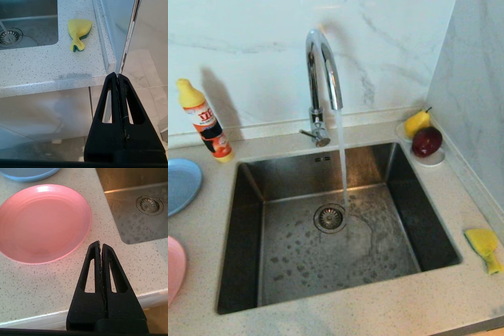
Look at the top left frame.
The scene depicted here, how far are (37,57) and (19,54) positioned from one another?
42mm

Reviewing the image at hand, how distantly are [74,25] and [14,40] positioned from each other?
15.95 inches

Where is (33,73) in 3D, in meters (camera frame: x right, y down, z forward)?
(-0.105, -0.021, 0.331)

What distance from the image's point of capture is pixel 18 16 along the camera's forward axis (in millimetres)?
725

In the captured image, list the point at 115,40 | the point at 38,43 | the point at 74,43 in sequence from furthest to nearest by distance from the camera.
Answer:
the point at 38,43 > the point at 74,43 > the point at 115,40

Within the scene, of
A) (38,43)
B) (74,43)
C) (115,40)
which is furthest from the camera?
(38,43)

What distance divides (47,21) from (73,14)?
333 millimetres

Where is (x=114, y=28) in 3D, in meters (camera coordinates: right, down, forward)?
(0.055, -0.100, 0.269)

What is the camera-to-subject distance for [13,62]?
1.140ft

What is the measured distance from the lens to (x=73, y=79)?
12.59 inches

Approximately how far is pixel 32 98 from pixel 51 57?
120 millimetres

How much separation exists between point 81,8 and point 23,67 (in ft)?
0.731

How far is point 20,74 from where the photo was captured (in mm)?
332

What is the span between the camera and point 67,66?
0.335 m

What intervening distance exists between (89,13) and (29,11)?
425 mm

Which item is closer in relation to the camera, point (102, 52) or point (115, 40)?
point (115, 40)

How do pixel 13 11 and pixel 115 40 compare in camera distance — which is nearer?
pixel 115 40

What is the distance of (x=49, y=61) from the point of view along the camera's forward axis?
13.50 inches

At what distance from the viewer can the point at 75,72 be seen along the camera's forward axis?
1.071 ft

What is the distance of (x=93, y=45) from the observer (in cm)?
35.8

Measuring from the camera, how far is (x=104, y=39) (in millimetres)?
320

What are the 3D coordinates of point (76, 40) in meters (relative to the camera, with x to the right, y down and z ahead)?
(-0.016, -0.097, 0.343)

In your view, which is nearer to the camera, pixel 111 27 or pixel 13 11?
pixel 111 27
